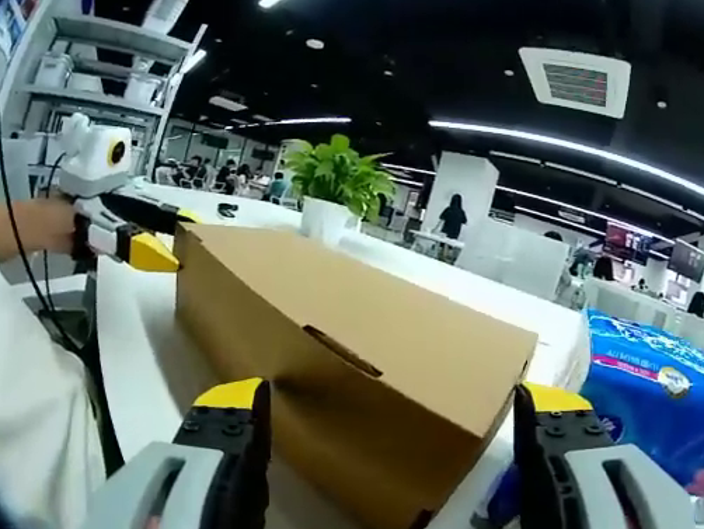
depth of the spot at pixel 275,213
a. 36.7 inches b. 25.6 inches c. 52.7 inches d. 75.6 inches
c. 52.7 inches
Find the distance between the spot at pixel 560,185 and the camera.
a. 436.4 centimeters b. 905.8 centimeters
a. 436.4 centimeters
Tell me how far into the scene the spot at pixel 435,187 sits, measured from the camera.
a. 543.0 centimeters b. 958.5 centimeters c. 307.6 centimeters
a. 543.0 centimeters
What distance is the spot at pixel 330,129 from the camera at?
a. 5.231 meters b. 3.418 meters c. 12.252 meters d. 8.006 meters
a. 5.231 meters
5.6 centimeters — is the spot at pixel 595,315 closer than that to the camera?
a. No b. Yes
a. No
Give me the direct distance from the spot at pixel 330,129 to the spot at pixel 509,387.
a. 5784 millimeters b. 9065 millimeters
a. 5784 millimeters
